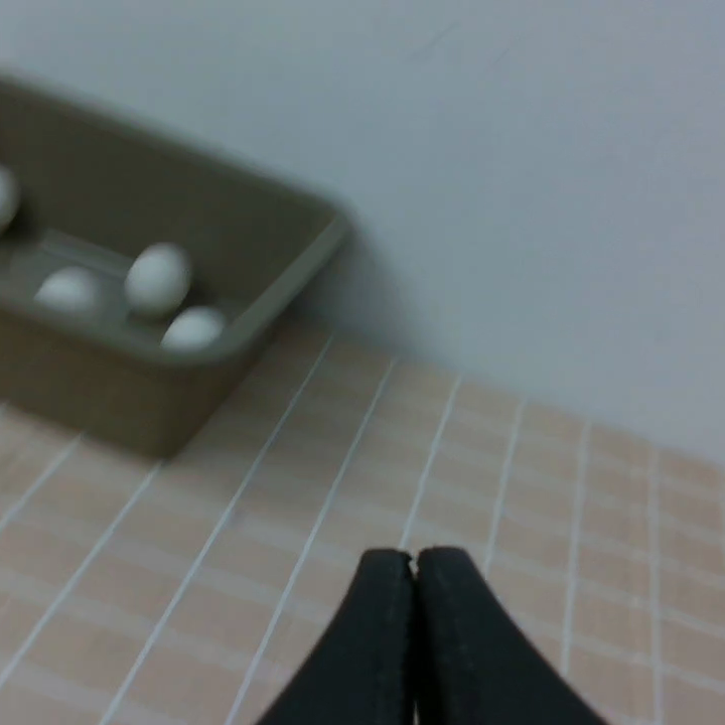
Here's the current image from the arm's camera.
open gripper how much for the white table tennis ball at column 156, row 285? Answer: 4.3 centimetres.
